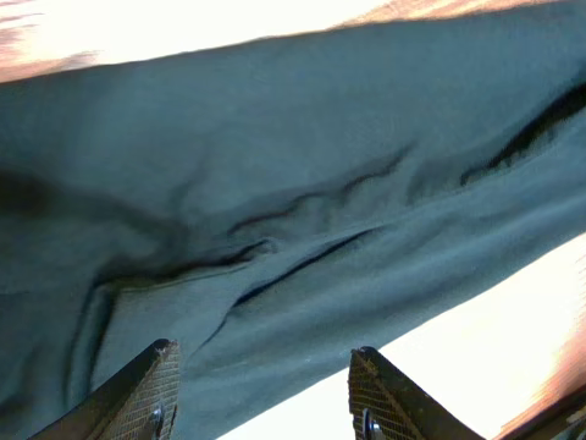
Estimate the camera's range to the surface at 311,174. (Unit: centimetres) 23.8
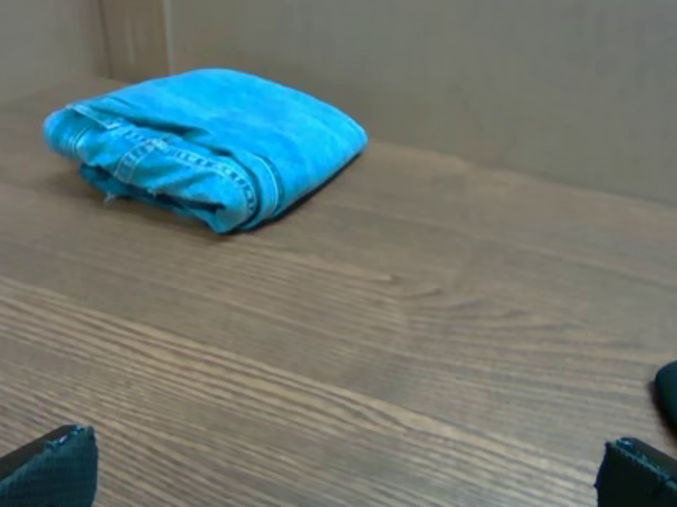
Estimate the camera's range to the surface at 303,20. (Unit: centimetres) 59.2
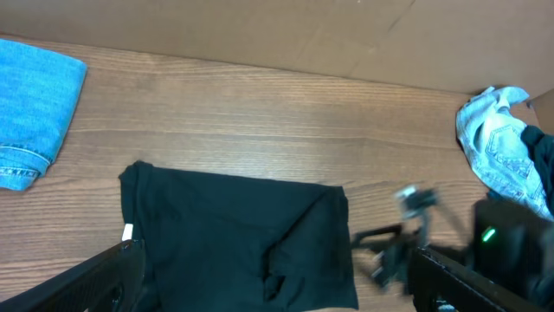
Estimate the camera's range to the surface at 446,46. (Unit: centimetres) 60.9
